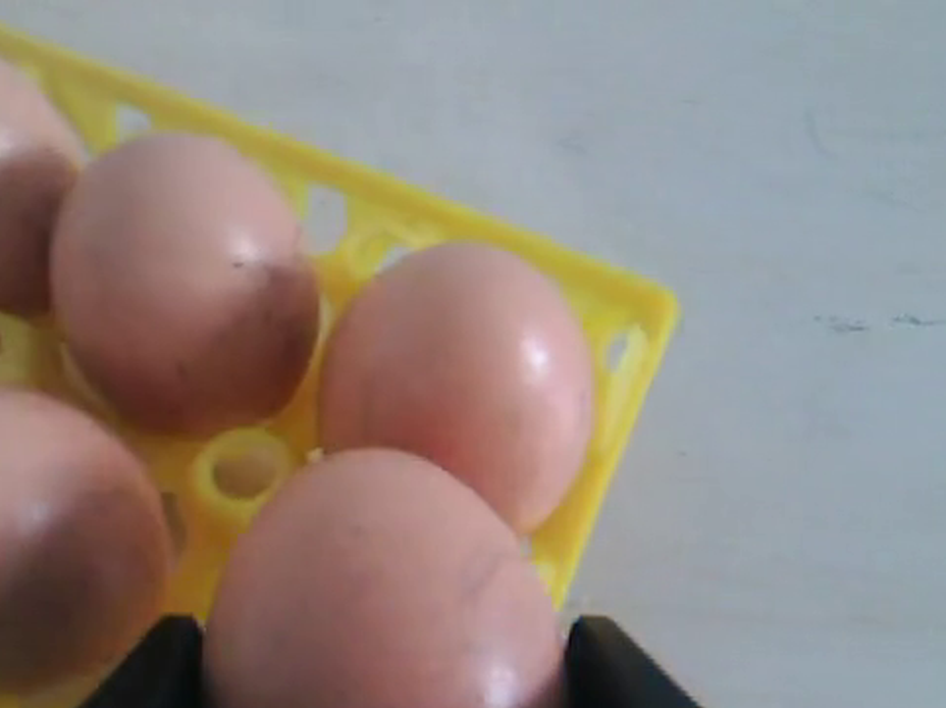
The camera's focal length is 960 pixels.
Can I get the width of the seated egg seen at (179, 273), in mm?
roughly 39 mm
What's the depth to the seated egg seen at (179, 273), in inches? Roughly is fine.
roughly 5 in
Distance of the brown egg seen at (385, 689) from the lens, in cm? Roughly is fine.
roughly 9 cm
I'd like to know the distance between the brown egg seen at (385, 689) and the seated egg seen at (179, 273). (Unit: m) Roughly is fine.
roughly 0.07 m
